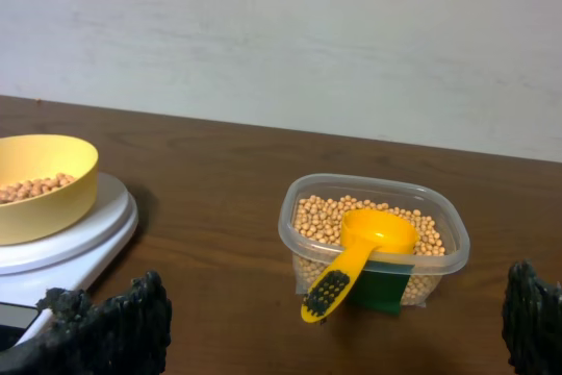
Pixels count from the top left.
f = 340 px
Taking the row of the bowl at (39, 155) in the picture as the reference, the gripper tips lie below it.
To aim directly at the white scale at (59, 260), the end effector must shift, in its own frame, down.
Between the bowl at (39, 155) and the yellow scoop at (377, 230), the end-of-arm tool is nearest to the yellow scoop.
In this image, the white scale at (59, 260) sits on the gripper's left.
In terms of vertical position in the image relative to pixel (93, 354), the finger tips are further up.
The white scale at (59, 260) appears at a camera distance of 27.2 cm.
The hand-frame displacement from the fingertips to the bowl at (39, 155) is 28.1 cm left, 3.6 cm down and 23.1 cm forward.
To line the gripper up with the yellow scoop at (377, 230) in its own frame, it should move 4.4 cm right and 9.8 cm down.
